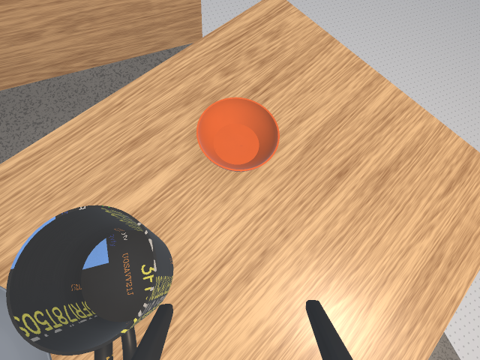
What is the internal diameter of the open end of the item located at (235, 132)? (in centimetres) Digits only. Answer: 7.7
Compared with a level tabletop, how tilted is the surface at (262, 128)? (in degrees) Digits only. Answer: 52
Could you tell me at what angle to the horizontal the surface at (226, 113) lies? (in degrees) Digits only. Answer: 54
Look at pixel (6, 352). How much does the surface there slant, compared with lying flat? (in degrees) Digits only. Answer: 0
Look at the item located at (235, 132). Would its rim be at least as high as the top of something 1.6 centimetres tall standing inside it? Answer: Yes.
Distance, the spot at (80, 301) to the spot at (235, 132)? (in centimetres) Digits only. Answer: 20.5
